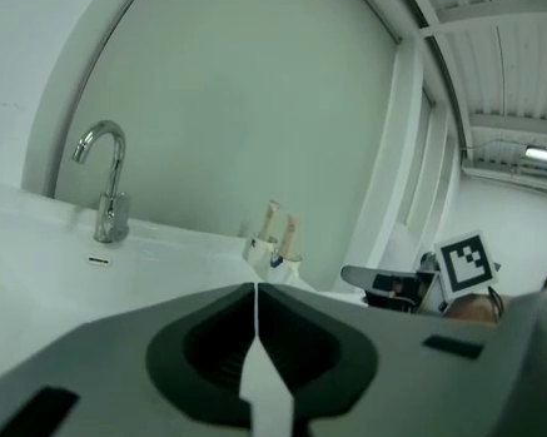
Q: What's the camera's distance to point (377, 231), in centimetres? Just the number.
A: 117.6
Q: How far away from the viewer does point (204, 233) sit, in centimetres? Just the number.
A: 53.8
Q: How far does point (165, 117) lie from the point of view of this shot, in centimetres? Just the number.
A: 48.2
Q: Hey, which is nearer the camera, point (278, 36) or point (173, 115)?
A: point (173, 115)
